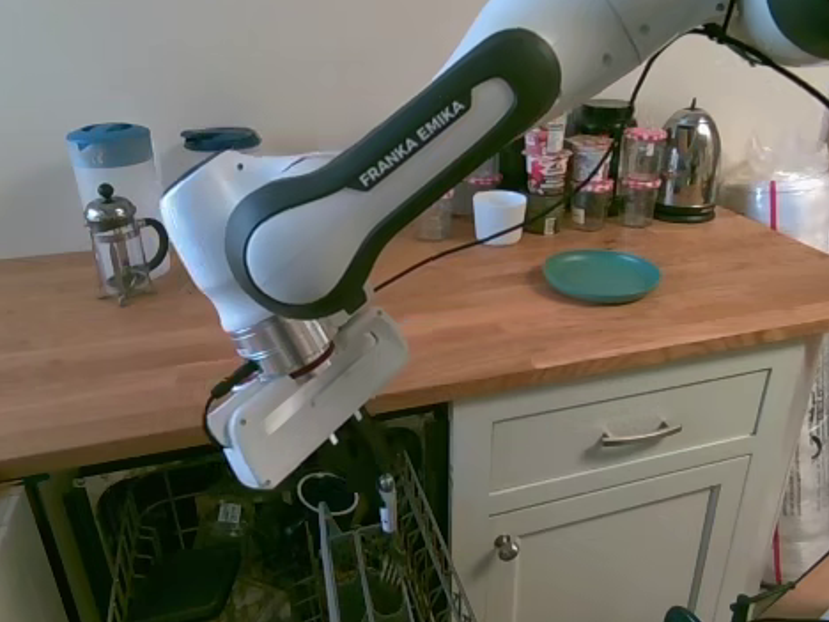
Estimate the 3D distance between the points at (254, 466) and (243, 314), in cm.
12.5
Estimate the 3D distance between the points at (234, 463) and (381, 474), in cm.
14.8
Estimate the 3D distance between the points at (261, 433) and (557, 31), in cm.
38.3
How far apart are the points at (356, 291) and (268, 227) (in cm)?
7.4
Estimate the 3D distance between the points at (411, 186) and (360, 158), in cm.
3.8
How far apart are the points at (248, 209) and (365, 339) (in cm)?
22.8
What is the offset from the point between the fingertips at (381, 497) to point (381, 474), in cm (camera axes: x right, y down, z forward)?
0.1, -2.5, -1.2
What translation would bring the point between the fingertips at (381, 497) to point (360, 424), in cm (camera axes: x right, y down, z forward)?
-1.8, -7.5, -2.5
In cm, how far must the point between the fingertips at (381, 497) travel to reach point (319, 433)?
11.0
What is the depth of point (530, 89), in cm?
44.6
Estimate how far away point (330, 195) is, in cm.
45.6
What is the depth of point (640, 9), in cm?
45.6
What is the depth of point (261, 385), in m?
0.590
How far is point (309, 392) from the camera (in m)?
0.618
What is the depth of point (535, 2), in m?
0.457
